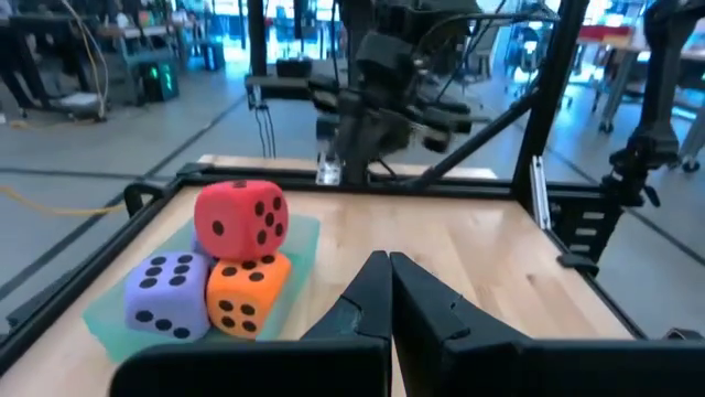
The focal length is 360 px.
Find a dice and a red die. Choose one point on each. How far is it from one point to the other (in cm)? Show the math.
Dice: pixel (246, 282), depth ≈ 37.8 cm
Red die: pixel (240, 211), depth ≈ 37.2 cm
Difference across the image ≈ 7.6 cm
Depth difference = 37.8 − 37.2 = 0.6 cm
Straight-line distance = √(difference across the image² + depth difference²) = √(7.6² + 0.6²) = 7.6 cm
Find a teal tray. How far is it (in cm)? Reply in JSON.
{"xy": [123, 341], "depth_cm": 33.9}
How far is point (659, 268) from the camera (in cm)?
201.6
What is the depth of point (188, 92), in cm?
479.3
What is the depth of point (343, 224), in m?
0.65
